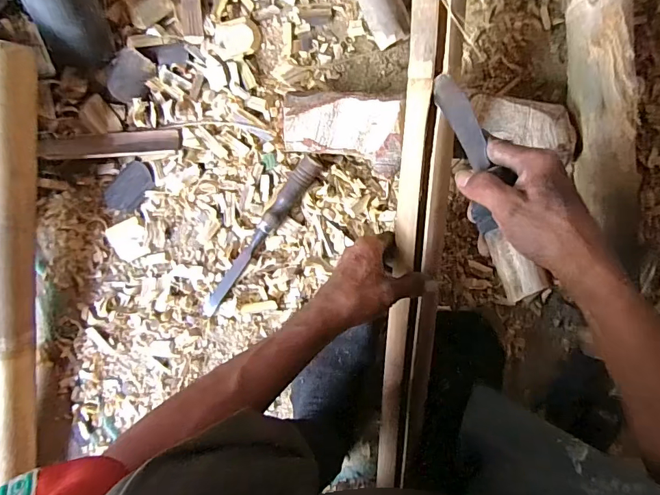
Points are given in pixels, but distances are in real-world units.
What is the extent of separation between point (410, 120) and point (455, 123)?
64 mm

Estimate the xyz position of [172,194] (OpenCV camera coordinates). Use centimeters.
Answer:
(-20.3, -6.9, 57.0)

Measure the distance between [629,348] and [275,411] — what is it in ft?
1.414

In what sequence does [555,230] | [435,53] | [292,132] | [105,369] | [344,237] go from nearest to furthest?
1. [555,230]
2. [435,53]
3. [292,132]
4. [344,237]
5. [105,369]

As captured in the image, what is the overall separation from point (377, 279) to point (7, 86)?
44.9cm

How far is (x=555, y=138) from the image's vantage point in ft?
1.535

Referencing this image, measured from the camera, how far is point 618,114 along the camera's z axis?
0.452 metres

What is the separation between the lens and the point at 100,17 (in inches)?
19.72

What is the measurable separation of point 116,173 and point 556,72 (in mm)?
563

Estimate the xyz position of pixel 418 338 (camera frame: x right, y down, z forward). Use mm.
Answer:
(102, 104, 493)

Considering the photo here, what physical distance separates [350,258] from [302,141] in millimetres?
147

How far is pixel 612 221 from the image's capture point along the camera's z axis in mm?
465

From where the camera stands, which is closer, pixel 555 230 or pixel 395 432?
pixel 555 230

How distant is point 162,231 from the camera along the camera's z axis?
1.899ft

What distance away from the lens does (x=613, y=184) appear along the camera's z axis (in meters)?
0.460

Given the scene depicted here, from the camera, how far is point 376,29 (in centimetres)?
49.2

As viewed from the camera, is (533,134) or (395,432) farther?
(395,432)

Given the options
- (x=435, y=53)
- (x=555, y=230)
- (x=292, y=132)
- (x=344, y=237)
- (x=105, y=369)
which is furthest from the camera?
(x=105, y=369)

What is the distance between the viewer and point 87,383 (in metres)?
0.607

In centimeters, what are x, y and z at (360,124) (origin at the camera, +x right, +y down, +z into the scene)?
(3.6, -14.1, 49.6)

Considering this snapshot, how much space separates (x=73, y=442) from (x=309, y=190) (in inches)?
18.98

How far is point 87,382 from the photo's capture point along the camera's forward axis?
606mm
